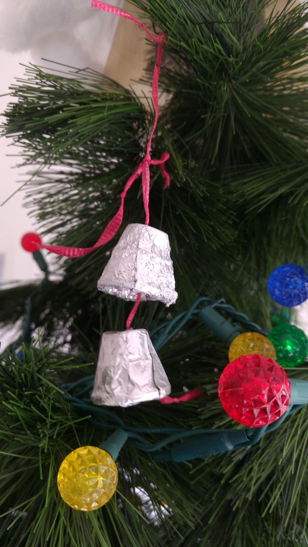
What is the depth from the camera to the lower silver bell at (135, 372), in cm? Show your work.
Edge pixels: (93, 386), (170, 386)
Real size across the view ~ 4.7 cm
Size in the image = 170 - 93 = 77 px
Focal length ~ 410 px
Distance from the camera = focal length * real size / size in the image = 410 * 4.7 / 77 = 25.0 cm
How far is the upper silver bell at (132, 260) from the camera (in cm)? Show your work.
Edge pixels: (133, 223), (133, 301)
Real size across the view ~ 4.6 cm
Size in the image = 301 - 223 = 78 px
Distance from the camera = focal length * real size / size in the image = 410 * 4.6 / 78 = 24.2 cm
